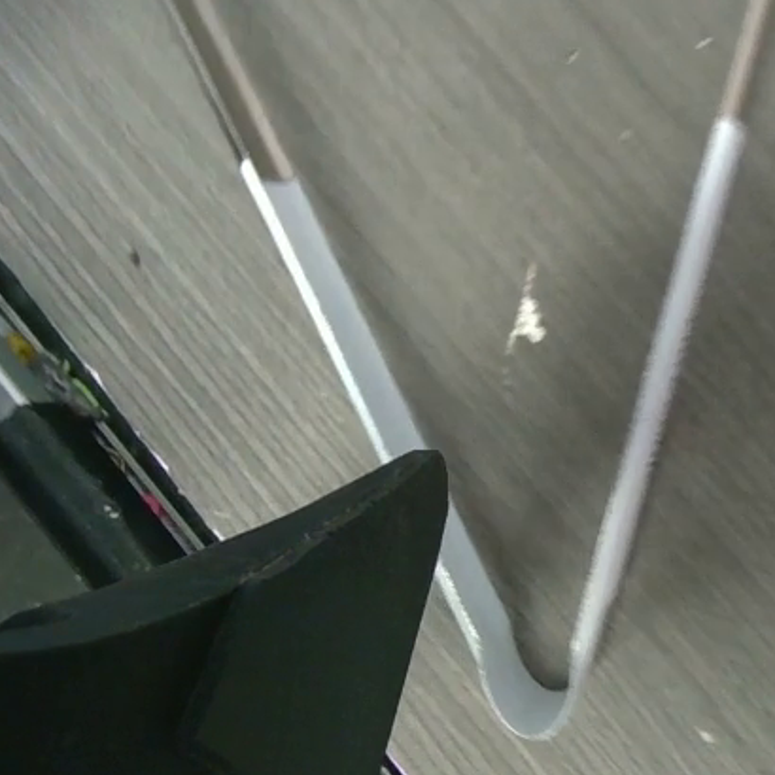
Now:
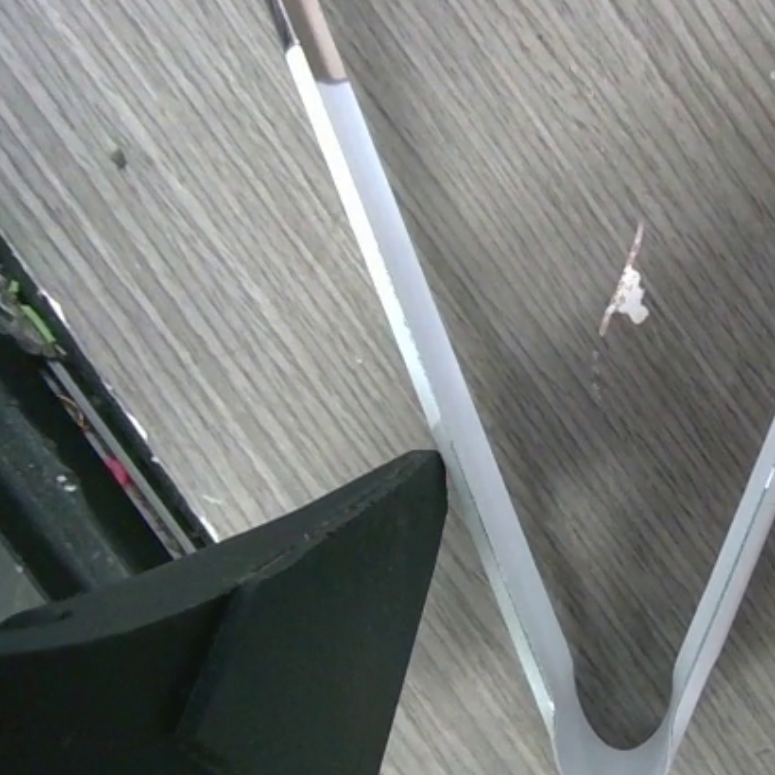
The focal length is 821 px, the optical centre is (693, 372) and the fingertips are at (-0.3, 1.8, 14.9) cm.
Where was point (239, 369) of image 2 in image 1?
[234, 409]
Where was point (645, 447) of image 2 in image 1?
[552, 440]
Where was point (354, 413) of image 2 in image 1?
[324, 435]
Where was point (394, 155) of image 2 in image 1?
[338, 231]
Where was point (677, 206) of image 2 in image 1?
[558, 246]
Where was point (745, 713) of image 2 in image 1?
[655, 653]
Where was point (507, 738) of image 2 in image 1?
[464, 687]
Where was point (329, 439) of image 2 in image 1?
[307, 458]
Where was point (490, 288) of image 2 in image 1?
[420, 326]
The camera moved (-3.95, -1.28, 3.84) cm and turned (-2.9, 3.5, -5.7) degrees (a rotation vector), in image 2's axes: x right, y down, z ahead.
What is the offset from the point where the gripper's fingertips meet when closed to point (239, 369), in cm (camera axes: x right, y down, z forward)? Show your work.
Match in image 1: (234, 409)
Lens distortion: small
Corrected for the turn = (234, 409) rotated by (2.9, -3.5, 5.7) degrees = (166, 318)
Disparity in x = 166 - 239 = -73 px
Pixels from centre = 166 - 693 = -527 px
Depth = (focal length * move right - pixels from centre * move ahead) / disparity = (821 * (-3.95) - (-527) * 3.84) / (-73) = (-3242.95 - (-2023.68)) / (-73) = -1219.27 / (-73) = 16.7 cm
Right of the camera = (x - centre x) * depth / focal length = (239 - 693) * 16.7 / 821 = -9.2 cm
Down from the camera = (y - centre y) * depth / focal length = (369 - 372) * 16.7 / 821 = -0.1 cm
Offset = (right, down, depth) - fingertips = (-9.2, -0.1, 16.7) - (-0.3, 1.8, 14.9) = (-8.9, -1.9, 1.8) cm
Would the fingertips close on that exact spot? no
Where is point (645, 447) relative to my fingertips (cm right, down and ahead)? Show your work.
Match in image 1: (552, 440)
Lens distortion: small
Corrected for the turn = (552, 440) rotated by (2.9, -3.5, 5.7) degrees = (496, 382)
Disparity in x = 496 - 645 = -149 px
Pixels from centre = 496 - 693 = -197 px
Depth = (focal length * move right - pixels from centre * move ahead) / disparity = (821 * (-3.95) - (-197) * 3.84) / (-149) = (-3242.95 - (-756.48)) / (-149) = -2486.47 / (-149) = 16.7 cm
Right of the camera = (x - centre x) * depth / focal length = (645 - 693) * 16.7 / 821 = -1.0 cm
Down from the camera = (y - centre y) * depth / focal length = (447 - 372) * 16.7 / 821 = 1.5 cm
Offset = (right, down, depth) - fingertips = (-1.0, 1.5, 16.7) - (-0.3, 1.8, 14.9) = (-0.7, -0.3, 1.8) cm
Would the fingertips close on that exact spot? maybe
